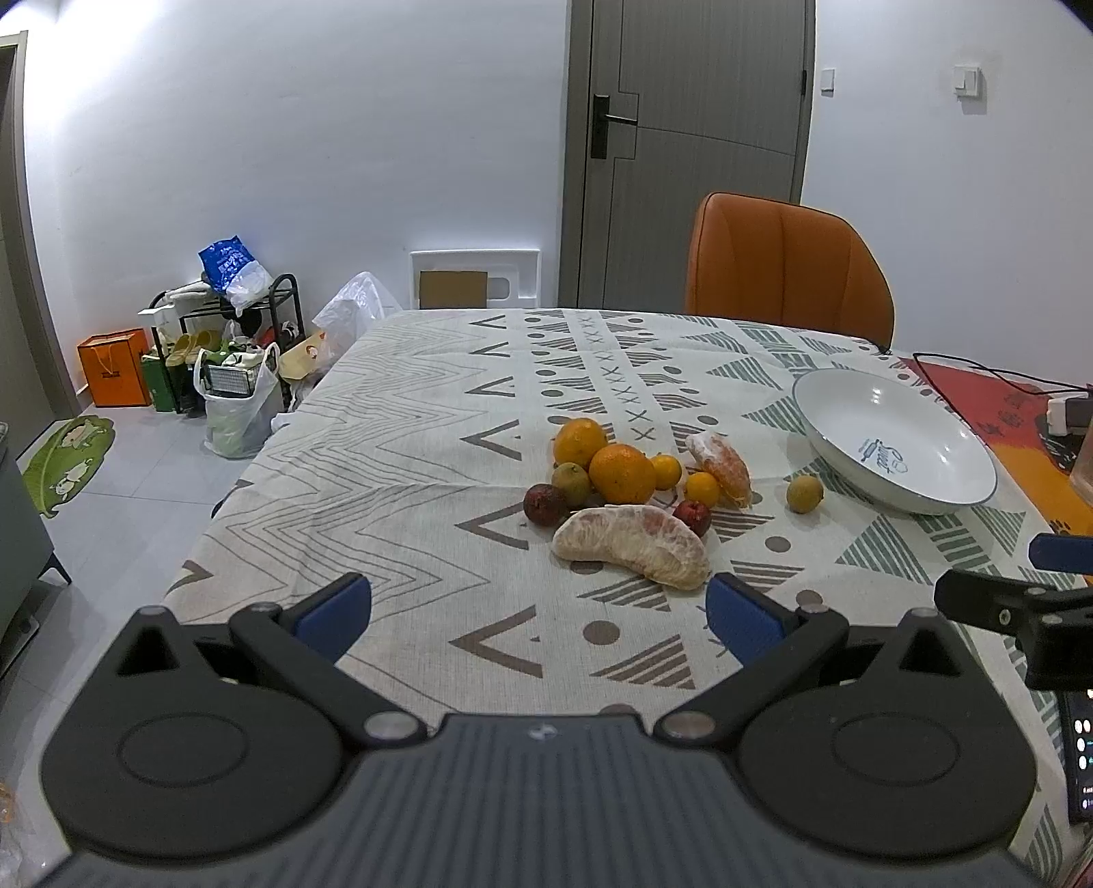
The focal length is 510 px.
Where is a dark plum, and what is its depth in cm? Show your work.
Position in the image: (544, 504)
Edge pixels: (528, 490), (562, 521)
Size in the image = sqrt((562 - 528)^2 + (521 - 490)^2) = 46 px
Real size ≈ 2.7 cm
Distance from the camera = focal length * real size / size in the image = 510 * 2.7 / 46 = 29.9 cm
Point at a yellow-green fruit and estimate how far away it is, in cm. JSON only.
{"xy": [803, 493], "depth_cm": 31.2}
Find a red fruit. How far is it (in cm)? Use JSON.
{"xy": [692, 516], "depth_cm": 29.2}
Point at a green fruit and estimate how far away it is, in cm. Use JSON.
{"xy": [572, 483], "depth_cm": 30.9}
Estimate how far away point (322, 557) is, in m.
0.272
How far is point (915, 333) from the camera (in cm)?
104.7
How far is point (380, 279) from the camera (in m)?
1.717
